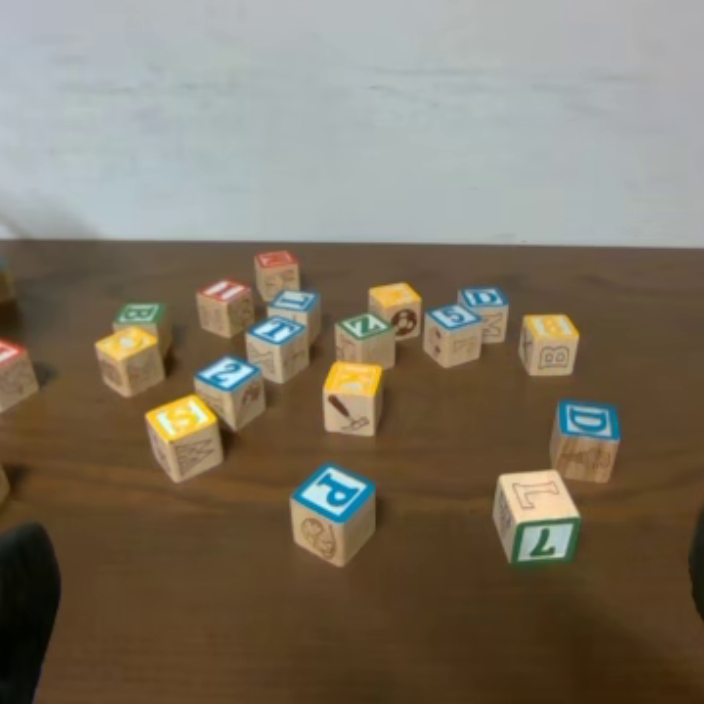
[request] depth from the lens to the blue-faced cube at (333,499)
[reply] approximately 288 mm
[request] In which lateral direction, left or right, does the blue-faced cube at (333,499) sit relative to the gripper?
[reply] left
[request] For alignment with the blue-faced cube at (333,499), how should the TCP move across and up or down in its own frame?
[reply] 17 mm left, 110 mm down
